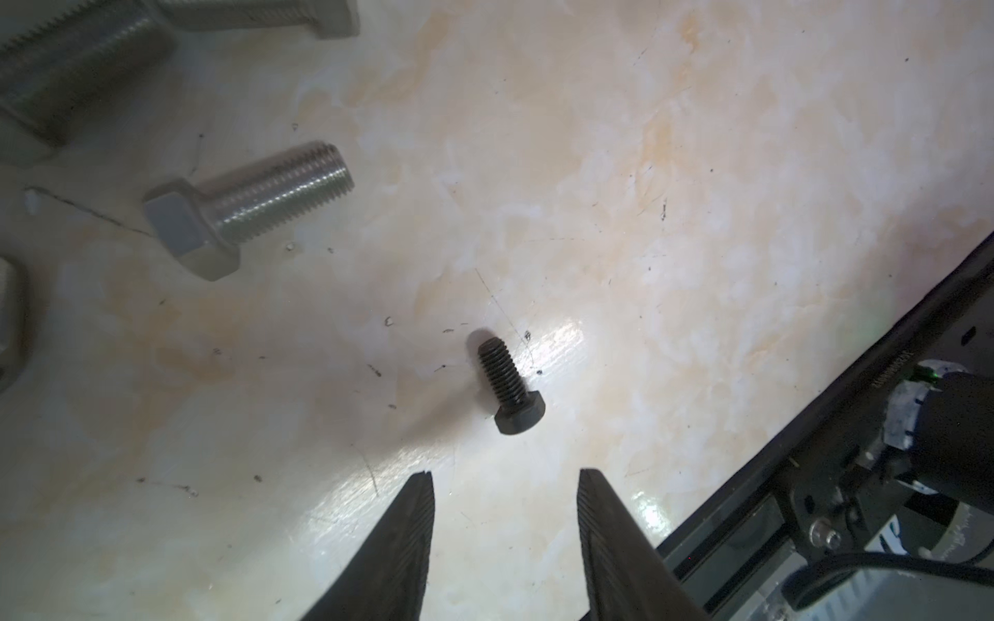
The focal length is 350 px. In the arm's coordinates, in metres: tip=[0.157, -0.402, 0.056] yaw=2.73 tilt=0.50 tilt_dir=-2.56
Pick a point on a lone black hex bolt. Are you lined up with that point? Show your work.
Lone black hex bolt: pixel (511, 389)
Spot straight below the gripper: (466, 429)
Offset right in the picture ≈ 0.016 m
Offset up in the picture ≈ 0.017 m
Picture right, in the arm's axes = (cos(yaw), sin(yaw)) = (cos(2.73), sin(2.73)) = (-0.916, 0.400)
Picture up, in the arm's axes = (-sin(yaw), cos(yaw)) = (-0.400, -0.916)
Move = offset right × picture right + offset up × picture up = 0.016 × (-0.916, 0.400) + 0.017 × (-0.400, -0.916) = (-0.021, -0.009) m
Target = tip + move = (0.157, -0.402) + (-0.021, -0.009) = (0.136, -0.411) m
Length of the move = √((-0.021)² + (-0.009)²) = 0.023 m
Lined up (within 0.02 m)? 0.023 ≥ 0.02, so no
